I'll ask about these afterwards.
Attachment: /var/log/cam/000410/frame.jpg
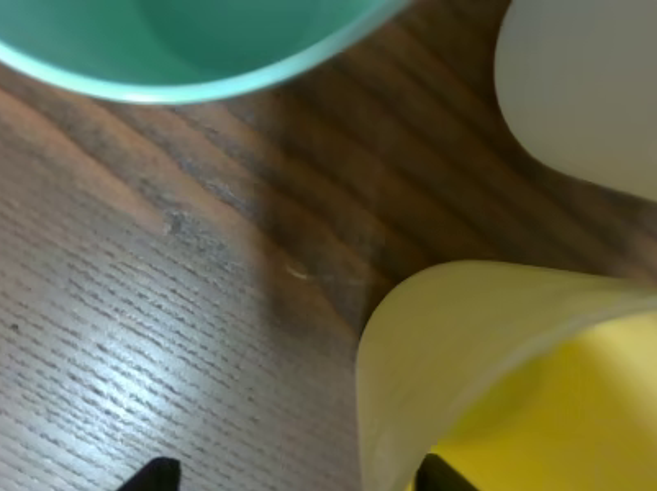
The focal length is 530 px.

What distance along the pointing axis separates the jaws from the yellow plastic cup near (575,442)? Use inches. About 1.3 in.
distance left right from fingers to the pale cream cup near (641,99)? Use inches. 2.0 in right.
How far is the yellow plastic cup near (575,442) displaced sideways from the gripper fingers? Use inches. 2.9 in right.
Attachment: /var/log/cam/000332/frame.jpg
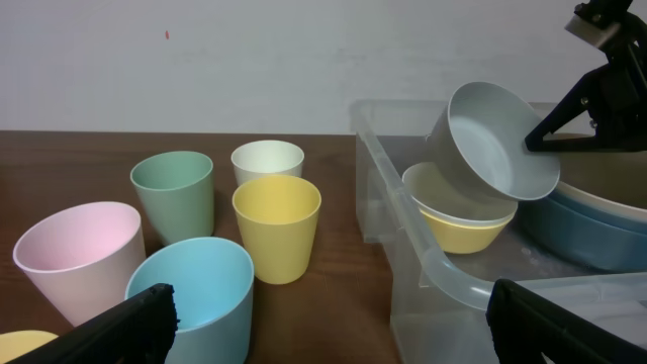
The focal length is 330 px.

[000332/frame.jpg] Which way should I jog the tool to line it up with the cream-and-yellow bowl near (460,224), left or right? Right.
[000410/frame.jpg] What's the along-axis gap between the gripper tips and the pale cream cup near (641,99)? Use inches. About 0.3 in.
